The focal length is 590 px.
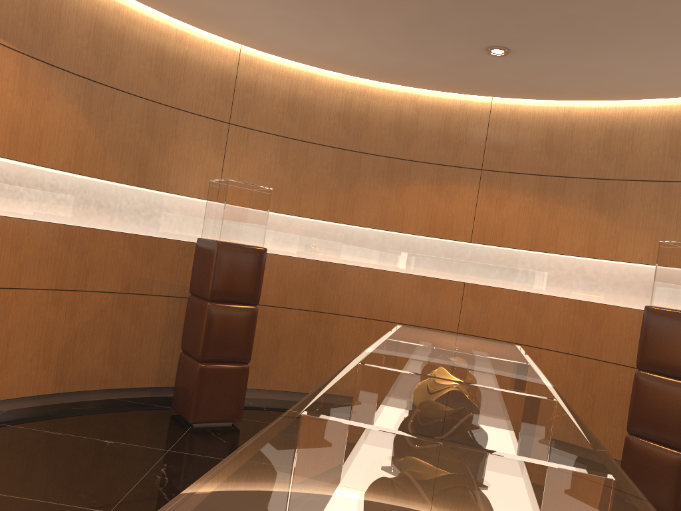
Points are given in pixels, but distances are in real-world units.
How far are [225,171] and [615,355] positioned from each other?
12.9 feet

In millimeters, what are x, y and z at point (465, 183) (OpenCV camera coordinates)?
(1271, -725, 5980)

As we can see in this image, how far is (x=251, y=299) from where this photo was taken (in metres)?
4.86

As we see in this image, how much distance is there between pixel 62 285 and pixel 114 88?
64.5 inches

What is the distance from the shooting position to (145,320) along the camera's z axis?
521 cm

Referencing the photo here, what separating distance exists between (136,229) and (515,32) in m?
3.43

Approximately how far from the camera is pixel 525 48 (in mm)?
4540

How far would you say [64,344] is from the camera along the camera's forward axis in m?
4.71

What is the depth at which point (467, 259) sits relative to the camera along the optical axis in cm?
596

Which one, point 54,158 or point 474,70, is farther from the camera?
point 474,70

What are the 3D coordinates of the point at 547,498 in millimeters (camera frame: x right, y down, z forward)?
(294, 344, 837)

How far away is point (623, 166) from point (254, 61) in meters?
3.57

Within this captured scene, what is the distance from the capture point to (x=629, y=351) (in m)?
5.24

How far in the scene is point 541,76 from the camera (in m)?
5.09

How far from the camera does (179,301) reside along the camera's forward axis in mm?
5391

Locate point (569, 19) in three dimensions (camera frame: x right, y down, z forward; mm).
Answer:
(1530, -1574, 3938)

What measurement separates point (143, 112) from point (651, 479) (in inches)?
192

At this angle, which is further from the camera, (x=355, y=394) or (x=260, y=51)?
(x=260, y=51)

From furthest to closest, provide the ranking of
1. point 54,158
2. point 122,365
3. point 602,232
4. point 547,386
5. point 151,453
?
point 602,232 → point 122,365 → point 54,158 → point 151,453 → point 547,386

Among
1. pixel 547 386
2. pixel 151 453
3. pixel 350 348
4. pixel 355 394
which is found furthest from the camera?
pixel 350 348

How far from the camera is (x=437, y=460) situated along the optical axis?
0.93m

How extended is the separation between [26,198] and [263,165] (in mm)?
2137

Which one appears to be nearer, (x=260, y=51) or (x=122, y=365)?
(x=122, y=365)
